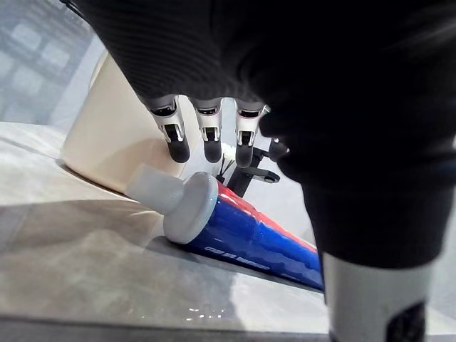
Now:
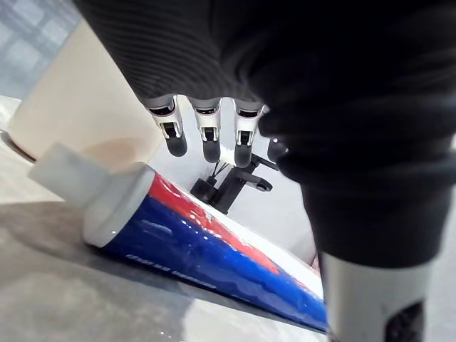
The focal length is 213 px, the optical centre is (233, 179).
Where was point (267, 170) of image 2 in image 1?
[271, 163]
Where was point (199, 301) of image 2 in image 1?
[261, 279]
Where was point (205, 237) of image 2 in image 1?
[261, 228]
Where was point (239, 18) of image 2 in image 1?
on the gripper
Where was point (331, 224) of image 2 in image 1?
on the gripper
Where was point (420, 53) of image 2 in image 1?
on the gripper
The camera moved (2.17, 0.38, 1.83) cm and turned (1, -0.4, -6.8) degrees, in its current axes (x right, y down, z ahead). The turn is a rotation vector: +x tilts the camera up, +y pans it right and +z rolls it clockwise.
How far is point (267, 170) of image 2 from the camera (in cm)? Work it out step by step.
Same point in image 1: (271, 163)
Lens distortion: small
Without the rotation = (271, 163) rotated by (-1, 0.4, 6.8) degrees = (274, 171)
Parallax in x = 274 - 267 = 7 px, too small to triangulate
Depth ≈ 66.3 cm
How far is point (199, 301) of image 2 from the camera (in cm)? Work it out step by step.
Same point in image 1: (261, 279)
Lens distortion: small
Without the rotation = (261, 279) rotated by (-1, 0.4, 6.8) degrees = (250, 286)
Parallax in x = 250 - 199 = 51 px
Pixels from centre = 250 - 233 = 17 px
Depth = (focal length * move right - pixels from centre * move ahead) / parallax = (213 * 2.17 - 17 * 1.83) / 51 = (462.21 - 31.11) / 51 = 431.1 / 51 = 8.5 cm
